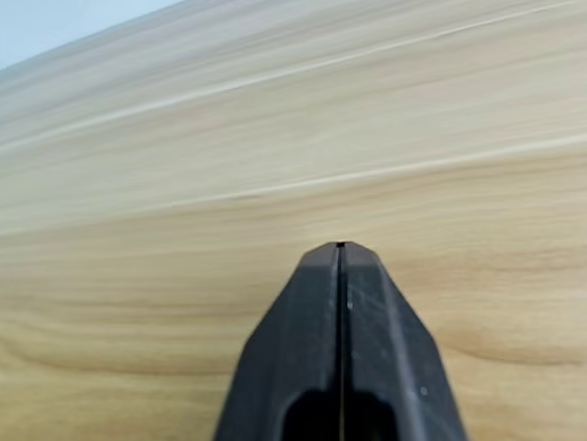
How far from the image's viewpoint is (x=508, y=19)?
0.184m

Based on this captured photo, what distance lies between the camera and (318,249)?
0.080 metres

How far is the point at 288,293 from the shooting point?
0.068 metres

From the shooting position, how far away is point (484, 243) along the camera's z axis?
108mm

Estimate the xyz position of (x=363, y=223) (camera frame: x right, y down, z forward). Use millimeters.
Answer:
(29, 1, 129)

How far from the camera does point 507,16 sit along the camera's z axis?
18.6cm

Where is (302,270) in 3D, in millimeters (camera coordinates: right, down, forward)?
(2, 12, 73)

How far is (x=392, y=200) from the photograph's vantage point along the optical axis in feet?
0.434

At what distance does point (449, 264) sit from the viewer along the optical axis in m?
0.107

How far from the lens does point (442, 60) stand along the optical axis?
0.590 ft

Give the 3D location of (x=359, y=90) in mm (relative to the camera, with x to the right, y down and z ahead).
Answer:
(39, -77, 187)

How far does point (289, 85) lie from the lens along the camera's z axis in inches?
8.44
